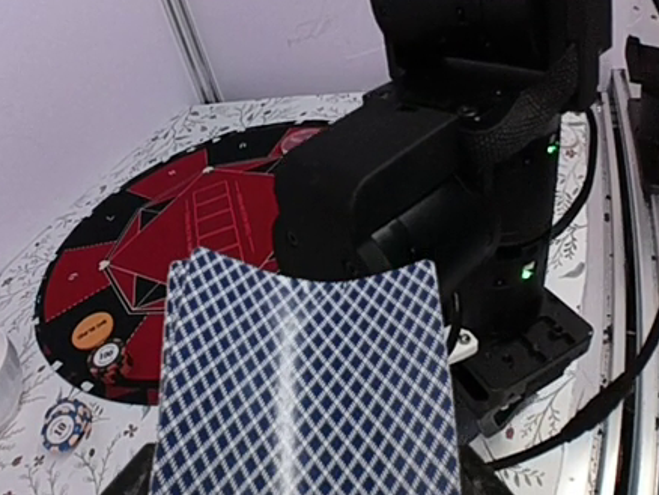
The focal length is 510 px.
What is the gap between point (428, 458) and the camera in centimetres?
8.4

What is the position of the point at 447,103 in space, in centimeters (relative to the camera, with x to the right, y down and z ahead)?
(3.9, -4.7, 16.2)

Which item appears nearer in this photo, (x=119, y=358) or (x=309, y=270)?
(x=309, y=270)

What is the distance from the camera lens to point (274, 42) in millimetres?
849

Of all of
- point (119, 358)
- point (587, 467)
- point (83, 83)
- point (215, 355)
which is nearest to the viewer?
point (215, 355)

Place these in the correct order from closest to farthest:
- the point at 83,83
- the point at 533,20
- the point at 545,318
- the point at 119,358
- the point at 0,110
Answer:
the point at 533,20
the point at 545,318
the point at 119,358
the point at 0,110
the point at 83,83

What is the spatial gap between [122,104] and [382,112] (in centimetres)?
76.1

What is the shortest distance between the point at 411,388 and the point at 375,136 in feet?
0.264

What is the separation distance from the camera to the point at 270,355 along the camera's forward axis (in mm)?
101

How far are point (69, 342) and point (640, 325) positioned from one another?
0.514 m

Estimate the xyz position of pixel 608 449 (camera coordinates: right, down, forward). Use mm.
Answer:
(181, 133, 284)

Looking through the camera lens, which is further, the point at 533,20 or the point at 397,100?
the point at 397,100

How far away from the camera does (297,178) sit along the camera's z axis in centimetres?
14.6

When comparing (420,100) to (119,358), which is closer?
(420,100)

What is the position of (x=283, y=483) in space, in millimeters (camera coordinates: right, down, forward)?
(-8, 41, 82)

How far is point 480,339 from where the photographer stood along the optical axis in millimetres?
234

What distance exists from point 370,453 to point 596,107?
681 mm

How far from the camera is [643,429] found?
10.77 inches

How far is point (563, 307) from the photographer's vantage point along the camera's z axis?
246mm

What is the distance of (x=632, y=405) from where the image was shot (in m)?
0.298

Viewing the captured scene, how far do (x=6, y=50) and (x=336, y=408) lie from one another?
2.416ft

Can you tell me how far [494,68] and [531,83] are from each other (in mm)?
16

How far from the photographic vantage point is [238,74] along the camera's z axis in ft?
3.028
